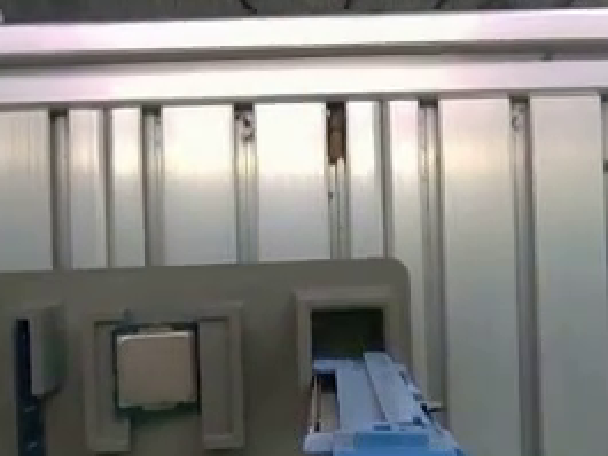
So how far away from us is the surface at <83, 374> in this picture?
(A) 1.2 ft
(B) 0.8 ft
A
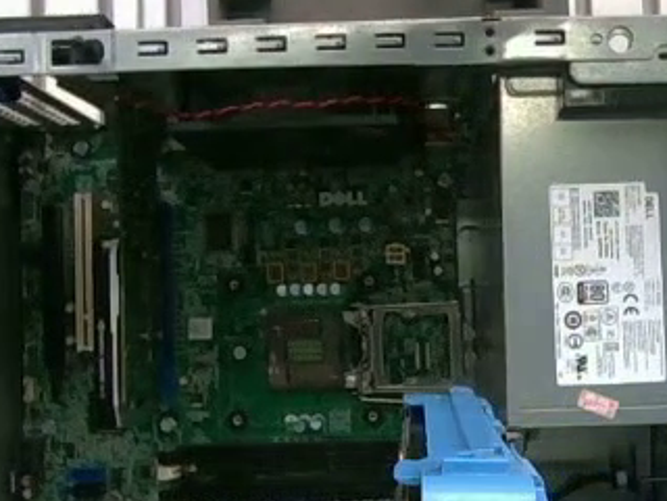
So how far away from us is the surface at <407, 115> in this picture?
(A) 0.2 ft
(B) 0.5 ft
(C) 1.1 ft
C
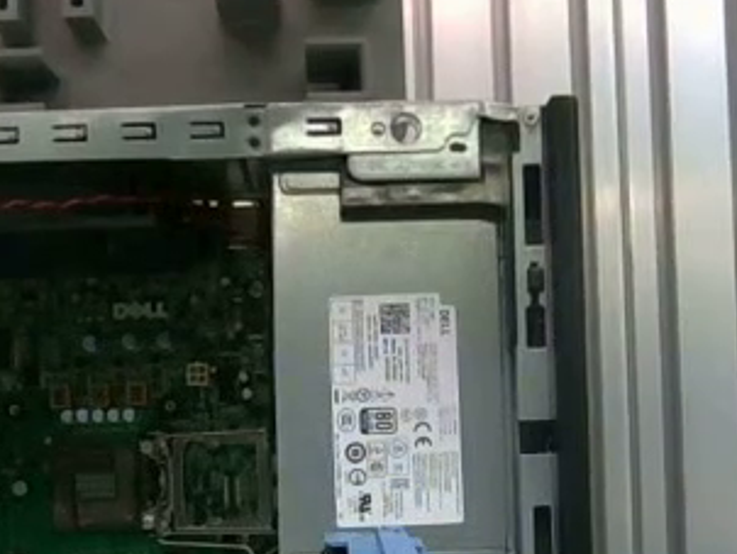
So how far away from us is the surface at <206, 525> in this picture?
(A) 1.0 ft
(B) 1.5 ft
B
